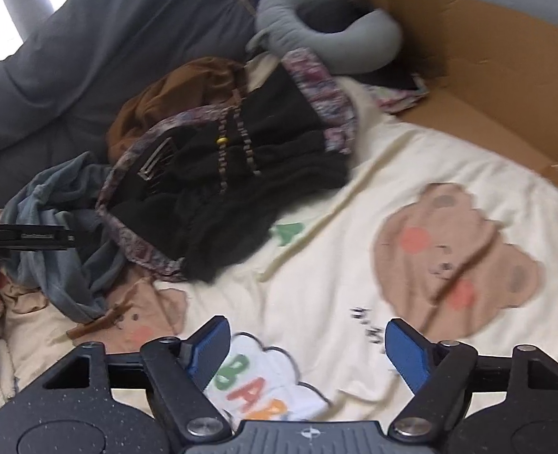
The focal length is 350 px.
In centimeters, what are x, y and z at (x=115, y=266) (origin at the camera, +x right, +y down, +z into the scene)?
(-25.3, 5.8, 50.2)

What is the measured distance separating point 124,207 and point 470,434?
52.1 cm

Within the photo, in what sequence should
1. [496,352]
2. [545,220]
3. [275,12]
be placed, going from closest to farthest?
[496,352] < [545,220] < [275,12]

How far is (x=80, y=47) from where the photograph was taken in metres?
0.553

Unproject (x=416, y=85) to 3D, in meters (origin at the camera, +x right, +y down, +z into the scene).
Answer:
(0.258, -0.275, 0.605)

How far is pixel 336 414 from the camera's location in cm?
29.5

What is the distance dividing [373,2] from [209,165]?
0.487 meters

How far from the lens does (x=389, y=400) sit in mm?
289

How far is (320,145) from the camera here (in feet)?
1.593

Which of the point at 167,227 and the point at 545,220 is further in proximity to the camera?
the point at 167,227

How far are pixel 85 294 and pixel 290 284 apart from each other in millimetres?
294

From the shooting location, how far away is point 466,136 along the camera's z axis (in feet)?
1.711

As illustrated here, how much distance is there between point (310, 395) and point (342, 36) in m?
0.558

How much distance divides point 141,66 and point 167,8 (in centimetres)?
12.6

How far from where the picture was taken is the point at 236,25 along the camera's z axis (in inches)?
24.83

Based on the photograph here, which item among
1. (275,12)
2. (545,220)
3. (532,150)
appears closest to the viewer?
(545,220)

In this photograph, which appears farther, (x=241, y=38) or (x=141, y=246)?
(x=241, y=38)

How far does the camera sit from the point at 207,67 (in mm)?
609

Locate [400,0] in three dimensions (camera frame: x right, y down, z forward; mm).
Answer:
(223, -446, 560)

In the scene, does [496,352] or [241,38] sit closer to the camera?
[496,352]

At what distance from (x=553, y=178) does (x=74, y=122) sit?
86.0cm

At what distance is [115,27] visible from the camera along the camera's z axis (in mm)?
553

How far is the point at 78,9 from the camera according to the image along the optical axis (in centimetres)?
53.0
